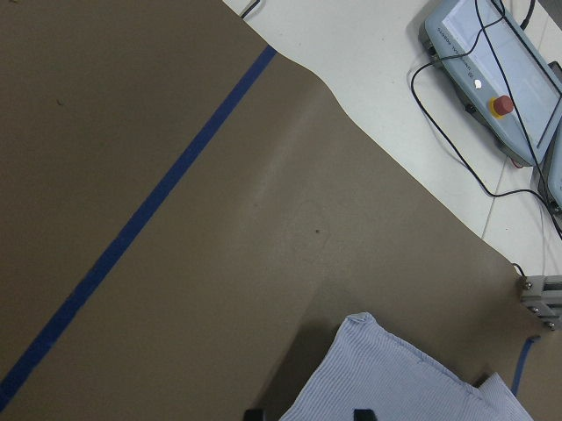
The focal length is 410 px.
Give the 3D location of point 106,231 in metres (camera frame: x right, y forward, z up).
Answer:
(-0.114, 0.265, -0.012)

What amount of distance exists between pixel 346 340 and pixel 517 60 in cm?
62.4

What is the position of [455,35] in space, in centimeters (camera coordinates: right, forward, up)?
(26.3, 61.8, 26.9)

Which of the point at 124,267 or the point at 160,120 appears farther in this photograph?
the point at 160,120

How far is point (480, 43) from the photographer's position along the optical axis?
649mm

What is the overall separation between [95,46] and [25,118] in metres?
0.073

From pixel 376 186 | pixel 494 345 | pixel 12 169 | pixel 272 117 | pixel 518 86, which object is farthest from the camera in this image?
pixel 518 86

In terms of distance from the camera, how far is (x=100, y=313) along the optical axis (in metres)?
0.254

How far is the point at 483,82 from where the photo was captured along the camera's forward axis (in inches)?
24.76

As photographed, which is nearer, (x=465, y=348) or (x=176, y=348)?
(x=176, y=348)

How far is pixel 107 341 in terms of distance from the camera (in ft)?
0.828

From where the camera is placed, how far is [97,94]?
281 millimetres

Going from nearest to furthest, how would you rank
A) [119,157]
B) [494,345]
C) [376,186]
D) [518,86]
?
[119,157] < [376,186] < [494,345] < [518,86]

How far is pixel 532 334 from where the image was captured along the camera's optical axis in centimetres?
44.9

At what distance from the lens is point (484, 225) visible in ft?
2.016

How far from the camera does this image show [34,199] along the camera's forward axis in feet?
0.819

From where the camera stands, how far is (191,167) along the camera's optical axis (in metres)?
0.303

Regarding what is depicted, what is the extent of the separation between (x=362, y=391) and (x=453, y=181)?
1.258 ft

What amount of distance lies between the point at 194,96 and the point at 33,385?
0.717 feet

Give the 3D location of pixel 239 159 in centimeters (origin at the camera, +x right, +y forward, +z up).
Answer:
(-3.3, 32.3, 4.3)

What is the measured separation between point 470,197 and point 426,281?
279 mm

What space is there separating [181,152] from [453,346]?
307 millimetres
